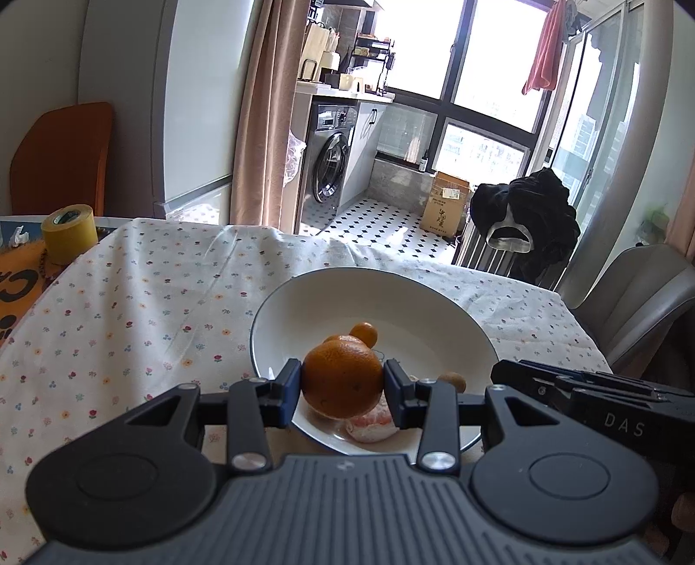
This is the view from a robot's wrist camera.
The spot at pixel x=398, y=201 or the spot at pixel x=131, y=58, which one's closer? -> spot at pixel x=131, y=58
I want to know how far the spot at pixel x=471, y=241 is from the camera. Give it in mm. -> 1195
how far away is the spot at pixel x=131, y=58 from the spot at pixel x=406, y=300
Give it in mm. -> 956
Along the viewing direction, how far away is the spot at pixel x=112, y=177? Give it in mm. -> 767
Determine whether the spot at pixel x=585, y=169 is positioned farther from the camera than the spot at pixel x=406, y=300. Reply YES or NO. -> YES
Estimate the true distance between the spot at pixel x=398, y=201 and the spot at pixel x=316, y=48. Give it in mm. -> 1660
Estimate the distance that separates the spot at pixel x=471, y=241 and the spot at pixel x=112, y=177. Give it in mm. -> 1301
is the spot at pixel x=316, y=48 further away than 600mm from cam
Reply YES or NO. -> YES
